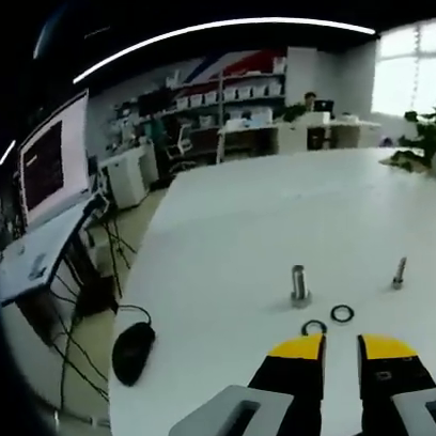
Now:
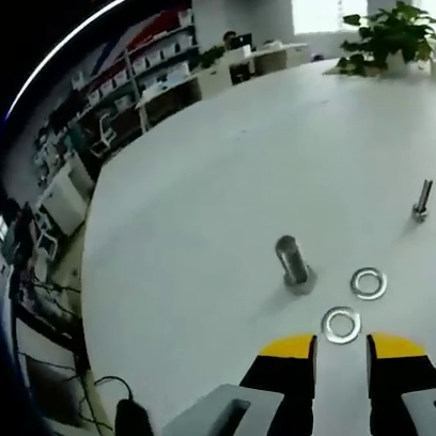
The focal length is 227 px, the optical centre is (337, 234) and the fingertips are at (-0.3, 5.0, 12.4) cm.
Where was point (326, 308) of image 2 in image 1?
[309, 319]
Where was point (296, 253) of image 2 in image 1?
[302, 275]
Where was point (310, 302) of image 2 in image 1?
[301, 314]
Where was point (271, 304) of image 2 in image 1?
[275, 306]
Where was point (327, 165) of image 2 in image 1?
[350, 236]
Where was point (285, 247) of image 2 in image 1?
[298, 271]
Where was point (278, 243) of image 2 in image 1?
[294, 267]
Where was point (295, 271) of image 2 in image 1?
[299, 291]
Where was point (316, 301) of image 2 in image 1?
[306, 314]
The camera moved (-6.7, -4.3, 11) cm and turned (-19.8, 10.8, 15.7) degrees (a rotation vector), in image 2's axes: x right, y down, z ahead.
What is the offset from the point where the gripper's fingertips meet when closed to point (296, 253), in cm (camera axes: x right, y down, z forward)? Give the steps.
Match in image 1: (302, 275)
Lens distortion: small
With the camera's turn undone = (302, 275) rotated by (19.8, -10.8, -15.7) degrees = (259, 211)
Parallax in y = 211 - 253 = -42 px
Pixels from centre = 211 - 234 = -23 px
Depth = (focal length × move down - pixels from centre × move ahead) / parallax = (227 × (-4.3) - (-23) × 11) / (-42) = (-976.1 - (-253)) / (-42) = -723.1 / (-42) = 17.2 cm
Right of the camera = (x - centre x) × depth / focal length = (296 - 337) × 17.2 / 227 = -3.1 cm
Down from the camera = (y - centre y) × depth / focal length = (253 - 234) × 17.2 / 227 = 1.4 cm
From the fingertips = (right, down, depth) - fingertips = (-3.1, 1.4, 17.2) - (-0.3, 5.0, 12.4) = (-2.8, -3.6, 4.8) cm
Would the fingertips close on that exact spot? no
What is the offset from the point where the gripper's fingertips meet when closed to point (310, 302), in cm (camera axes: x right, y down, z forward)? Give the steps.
Match in image 1: (301, 314)
Lens distortion: small
With the camera's turn undone = (301, 314) rotated by (19.8, -10.8, -15.7) degrees = (272, 247)
Parallax in y = 247 - 302 = -55 px
Pixels from centre = 247 - 234 = 13 px
Depth = (focal length × move down - pixels from centre × move ahead) / parallax = (227 × (-4.3) - 13 × 11) / (-55) = (-976.1 - 143) / (-55) = -1119.1 / (-55) = 20.3 cm
Right of the camera ≈ -2.6 cm
Down from the camera ≈ 6.4 cm
From the fingertips = (right, down, depth) - fingertips = (-2.6, 6.4, 20.3) - (-0.3, 5.0, 12.4) = (-2.3, 1.4, 7.9) cm
Would the fingertips close on that exact spot? no
